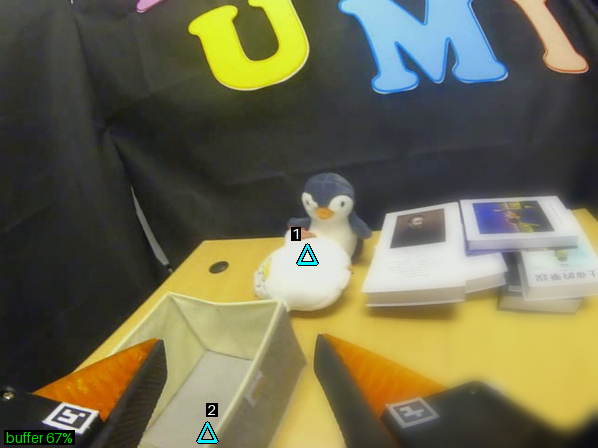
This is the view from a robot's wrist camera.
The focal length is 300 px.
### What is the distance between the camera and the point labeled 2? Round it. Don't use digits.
Thirty-two centimetres.

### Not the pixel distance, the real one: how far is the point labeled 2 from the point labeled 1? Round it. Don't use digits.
Thirty-seven centimetres.

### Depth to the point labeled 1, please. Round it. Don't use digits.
Fifty-two centimetres.

